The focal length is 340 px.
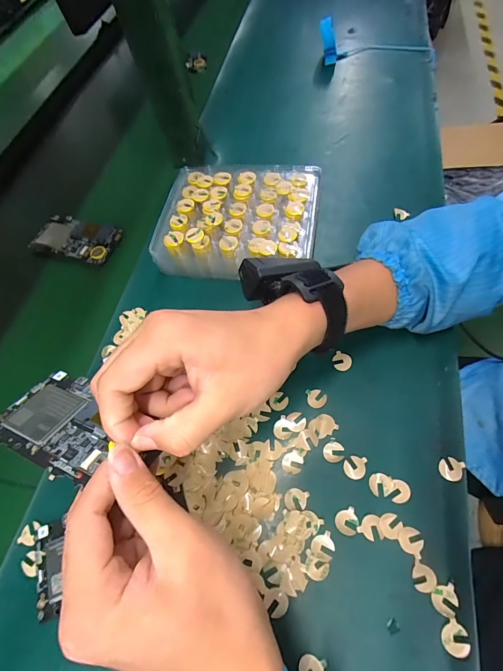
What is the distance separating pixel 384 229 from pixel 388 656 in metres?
0.312

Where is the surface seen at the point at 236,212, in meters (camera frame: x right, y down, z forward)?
(-0.017, -0.135, 0.376)

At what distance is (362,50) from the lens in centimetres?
60.6

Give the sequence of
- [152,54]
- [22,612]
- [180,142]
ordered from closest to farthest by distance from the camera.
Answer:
[22,612], [152,54], [180,142]

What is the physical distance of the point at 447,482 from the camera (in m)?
0.269

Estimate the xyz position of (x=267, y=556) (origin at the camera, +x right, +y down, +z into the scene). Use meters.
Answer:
(0.012, 0.169, 0.260)

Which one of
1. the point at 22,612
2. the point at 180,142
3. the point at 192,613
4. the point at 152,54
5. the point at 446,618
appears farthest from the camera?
the point at 180,142

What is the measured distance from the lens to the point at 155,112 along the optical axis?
0.411 meters

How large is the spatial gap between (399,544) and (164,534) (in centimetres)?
18.3

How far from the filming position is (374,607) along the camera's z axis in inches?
9.50

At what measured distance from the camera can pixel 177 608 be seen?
15.9 centimetres

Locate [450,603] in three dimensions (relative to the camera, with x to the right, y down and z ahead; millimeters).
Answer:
(138, 186, 236)

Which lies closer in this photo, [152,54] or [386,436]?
[386,436]

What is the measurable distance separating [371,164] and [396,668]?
1.699ft

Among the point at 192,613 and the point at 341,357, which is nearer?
the point at 192,613

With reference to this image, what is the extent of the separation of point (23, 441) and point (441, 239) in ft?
1.145

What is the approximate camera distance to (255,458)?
0.967 feet

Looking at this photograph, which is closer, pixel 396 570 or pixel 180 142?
pixel 396 570

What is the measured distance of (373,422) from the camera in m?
0.300

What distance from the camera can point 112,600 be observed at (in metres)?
0.152

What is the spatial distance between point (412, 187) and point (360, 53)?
338 mm

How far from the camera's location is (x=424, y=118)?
1.619 feet

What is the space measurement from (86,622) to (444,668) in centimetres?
23.0
